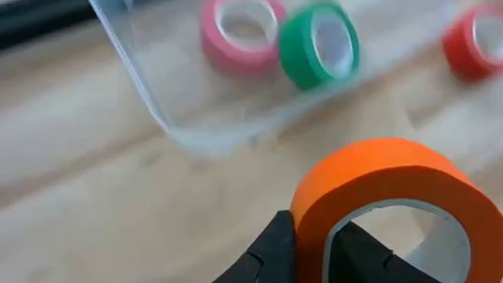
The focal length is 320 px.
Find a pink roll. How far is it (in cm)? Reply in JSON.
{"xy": [242, 58], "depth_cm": 22.0}
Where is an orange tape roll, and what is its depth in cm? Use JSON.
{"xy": [383, 173], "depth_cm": 8.1}
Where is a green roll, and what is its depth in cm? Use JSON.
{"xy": [319, 50], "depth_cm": 21.6}
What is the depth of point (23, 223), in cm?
19.7
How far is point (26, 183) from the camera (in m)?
0.201
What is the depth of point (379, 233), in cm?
25.0
